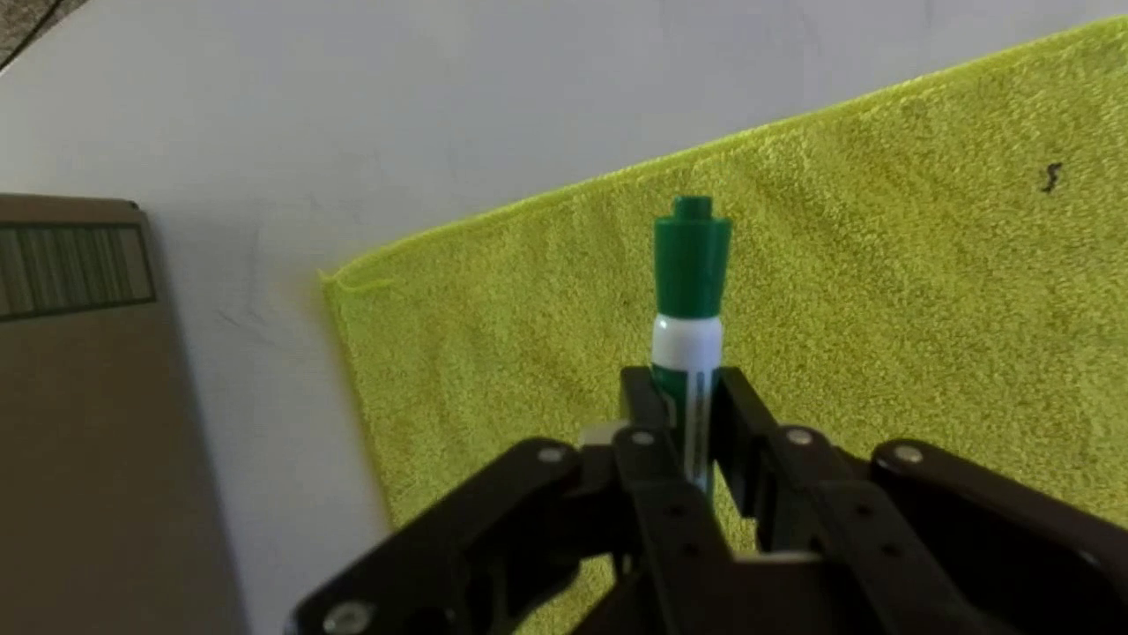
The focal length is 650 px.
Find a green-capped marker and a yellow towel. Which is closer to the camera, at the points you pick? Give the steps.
Green-capped marker: at (691, 235), depth ≈ 15.4 cm
Yellow towel: at (922, 201), depth ≈ 22.9 cm
Compare the depths: 15.4 < 22.9
Closer: green-capped marker
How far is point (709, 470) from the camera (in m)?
0.165
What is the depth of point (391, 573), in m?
0.090
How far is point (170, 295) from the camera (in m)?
0.317
